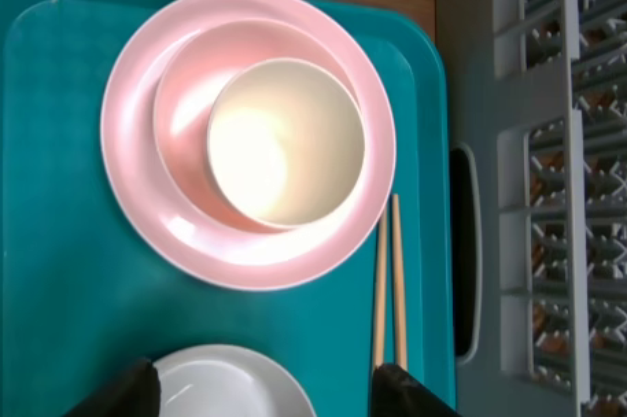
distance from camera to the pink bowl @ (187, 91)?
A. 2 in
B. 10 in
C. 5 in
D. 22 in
B. 10 in
